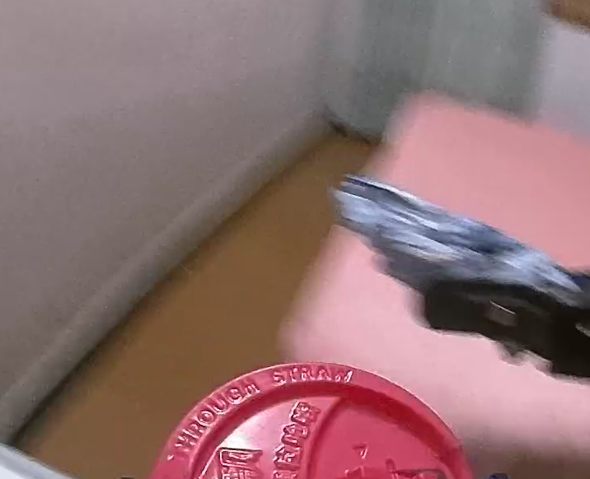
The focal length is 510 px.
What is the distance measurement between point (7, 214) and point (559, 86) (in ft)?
8.05

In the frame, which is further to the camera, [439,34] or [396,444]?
[439,34]

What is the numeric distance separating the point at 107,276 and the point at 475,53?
82.69 inches

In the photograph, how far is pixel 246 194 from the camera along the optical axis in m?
1.75

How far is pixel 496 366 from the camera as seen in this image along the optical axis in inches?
22.52

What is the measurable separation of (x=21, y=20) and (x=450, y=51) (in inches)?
86.21

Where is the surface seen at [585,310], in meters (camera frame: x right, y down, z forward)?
(0.090, 0.018, 0.138)

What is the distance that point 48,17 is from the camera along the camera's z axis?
69.4cm

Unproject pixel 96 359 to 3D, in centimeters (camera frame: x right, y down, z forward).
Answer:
(-45.5, 25.7, 107.5)

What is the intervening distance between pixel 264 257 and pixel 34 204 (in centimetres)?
81.0

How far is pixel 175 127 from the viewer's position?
1.20 m

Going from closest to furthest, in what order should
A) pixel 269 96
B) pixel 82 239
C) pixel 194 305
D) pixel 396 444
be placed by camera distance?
pixel 396 444 < pixel 82 239 < pixel 194 305 < pixel 269 96

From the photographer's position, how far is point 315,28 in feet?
6.38

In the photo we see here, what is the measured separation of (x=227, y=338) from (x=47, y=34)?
78.9cm

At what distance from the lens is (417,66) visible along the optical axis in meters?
2.46

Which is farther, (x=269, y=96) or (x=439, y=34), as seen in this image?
(x=439, y=34)

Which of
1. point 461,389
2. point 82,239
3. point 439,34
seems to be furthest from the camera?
point 439,34

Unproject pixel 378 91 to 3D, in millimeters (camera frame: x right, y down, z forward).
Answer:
(425, -789, 2573)

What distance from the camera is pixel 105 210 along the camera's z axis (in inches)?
39.73

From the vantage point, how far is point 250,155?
1.69 m

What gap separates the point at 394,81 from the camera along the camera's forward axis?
2.53 meters

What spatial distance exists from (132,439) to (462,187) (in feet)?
2.82

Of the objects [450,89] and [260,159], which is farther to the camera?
[450,89]
